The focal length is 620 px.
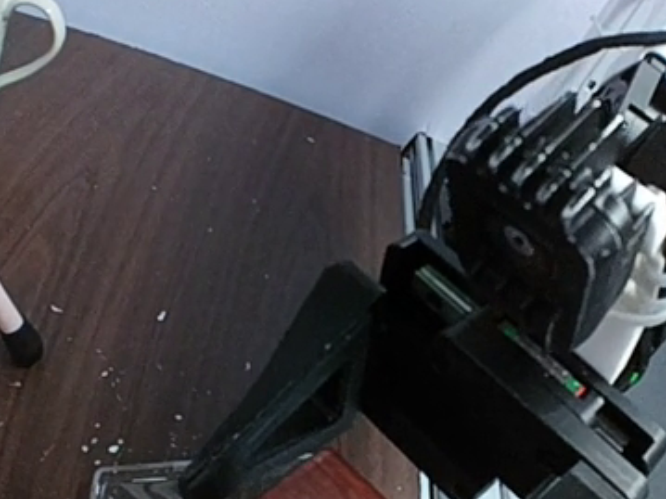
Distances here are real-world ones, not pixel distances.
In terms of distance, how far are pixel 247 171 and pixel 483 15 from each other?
33.9 cm

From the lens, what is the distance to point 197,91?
62.7cm

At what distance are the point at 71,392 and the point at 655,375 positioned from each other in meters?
0.543

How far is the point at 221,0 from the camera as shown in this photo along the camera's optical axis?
67.6 centimetres

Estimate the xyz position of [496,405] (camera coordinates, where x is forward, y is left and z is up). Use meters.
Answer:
(0.154, -0.042, -0.040)

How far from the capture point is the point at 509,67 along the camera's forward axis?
2.311ft

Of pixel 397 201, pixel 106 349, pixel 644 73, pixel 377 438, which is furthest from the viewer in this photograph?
pixel 397 201

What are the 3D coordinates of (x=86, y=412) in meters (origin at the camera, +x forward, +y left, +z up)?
(0.316, 0.136, -0.086)

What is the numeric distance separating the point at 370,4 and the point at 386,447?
0.499 metres

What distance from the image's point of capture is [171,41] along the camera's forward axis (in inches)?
27.78

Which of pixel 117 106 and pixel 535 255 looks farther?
pixel 117 106

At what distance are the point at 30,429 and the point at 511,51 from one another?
634 mm

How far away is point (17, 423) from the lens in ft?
0.959

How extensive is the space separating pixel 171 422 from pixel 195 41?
1.675 feet

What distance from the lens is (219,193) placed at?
511 mm

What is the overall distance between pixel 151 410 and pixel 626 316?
26.2 centimetres

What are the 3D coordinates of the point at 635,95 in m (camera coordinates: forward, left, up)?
(0.238, -0.126, 0.068)

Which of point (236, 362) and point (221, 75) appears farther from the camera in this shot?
point (221, 75)

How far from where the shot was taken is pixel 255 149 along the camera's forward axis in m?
0.586

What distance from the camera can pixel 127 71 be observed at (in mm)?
606

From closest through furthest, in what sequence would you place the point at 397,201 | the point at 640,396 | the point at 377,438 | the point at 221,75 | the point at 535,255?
the point at 535,255 → the point at 377,438 → the point at 640,396 → the point at 397,201 → the point at 221,75

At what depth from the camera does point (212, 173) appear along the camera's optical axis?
1.738 ft

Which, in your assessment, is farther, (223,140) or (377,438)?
(223,140)
